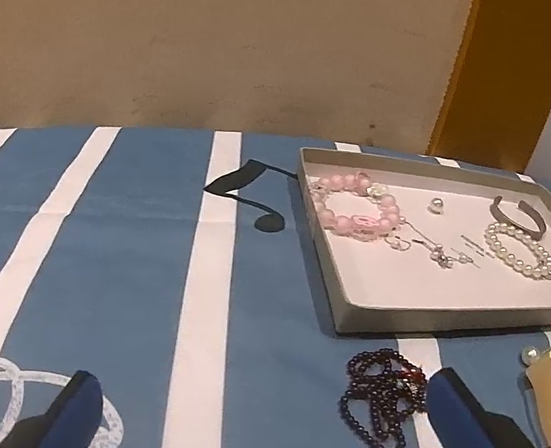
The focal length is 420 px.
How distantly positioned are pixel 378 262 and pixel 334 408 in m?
0.129

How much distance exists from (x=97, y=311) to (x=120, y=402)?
0.213 feet

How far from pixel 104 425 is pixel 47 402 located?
34mm

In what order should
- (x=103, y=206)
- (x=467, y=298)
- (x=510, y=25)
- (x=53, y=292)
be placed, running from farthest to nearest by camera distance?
(x=510, y=25) > (x=103, y=206) > (x=467, y=298) > (x=53, y=292)

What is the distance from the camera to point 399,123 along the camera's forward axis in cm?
50.2

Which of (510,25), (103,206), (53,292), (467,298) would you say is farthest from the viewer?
(510,25)

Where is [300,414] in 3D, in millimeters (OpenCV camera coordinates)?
(13, 97, 196)

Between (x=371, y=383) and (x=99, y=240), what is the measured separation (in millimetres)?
206

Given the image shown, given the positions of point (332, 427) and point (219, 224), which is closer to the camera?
point (332, 427)

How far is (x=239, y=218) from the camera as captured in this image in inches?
12.66

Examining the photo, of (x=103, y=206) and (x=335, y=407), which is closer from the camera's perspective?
(x=335, y=407)

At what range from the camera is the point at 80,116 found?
0.460 m

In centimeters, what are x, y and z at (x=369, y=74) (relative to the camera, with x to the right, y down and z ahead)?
(11.1, -17.8, 46.1)

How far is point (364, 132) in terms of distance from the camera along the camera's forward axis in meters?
0.508

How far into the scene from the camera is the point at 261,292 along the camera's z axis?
26.2cm

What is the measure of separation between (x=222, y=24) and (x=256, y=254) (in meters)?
0.274

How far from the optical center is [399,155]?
0.471 meters

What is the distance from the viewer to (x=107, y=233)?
28.8 centimetres

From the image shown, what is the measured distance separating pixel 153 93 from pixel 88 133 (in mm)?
92

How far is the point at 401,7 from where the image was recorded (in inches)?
16.15

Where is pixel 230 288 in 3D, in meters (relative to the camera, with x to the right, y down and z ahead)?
(-0.029, 0.041, 0.261)

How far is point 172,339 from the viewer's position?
0.730 feet

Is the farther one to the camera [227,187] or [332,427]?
[227,187]
